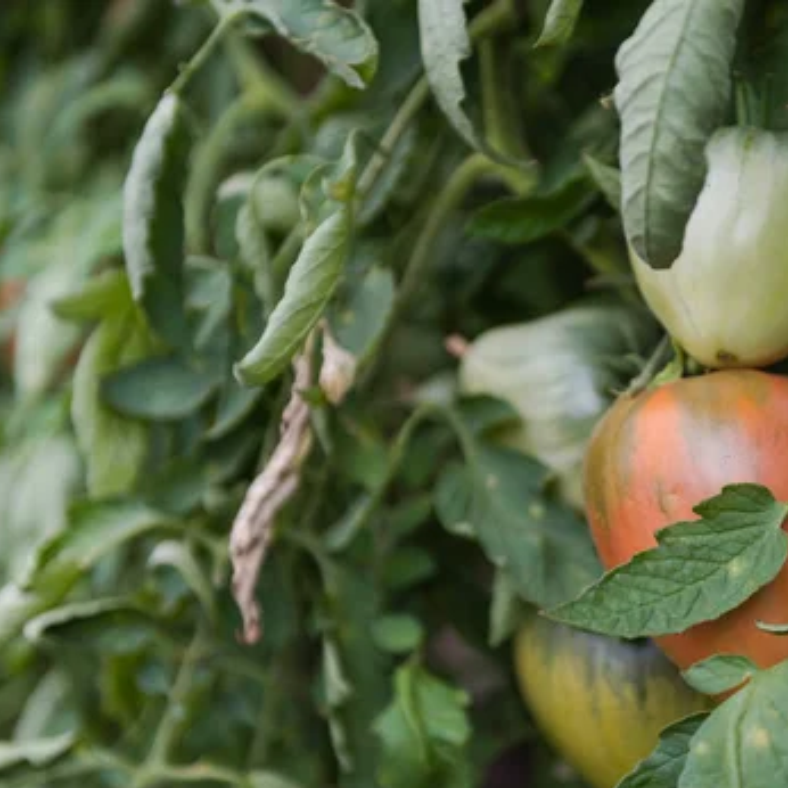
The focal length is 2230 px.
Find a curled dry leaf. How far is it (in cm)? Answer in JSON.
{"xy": [269, 497], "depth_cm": 69.7}
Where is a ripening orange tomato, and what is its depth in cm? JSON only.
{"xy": [727, 452], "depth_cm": 61.7}
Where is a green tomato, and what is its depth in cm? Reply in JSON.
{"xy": [759, 249], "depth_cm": 61.7}
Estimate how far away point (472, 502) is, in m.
0.717
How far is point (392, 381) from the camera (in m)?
0.827
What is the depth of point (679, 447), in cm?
62.0
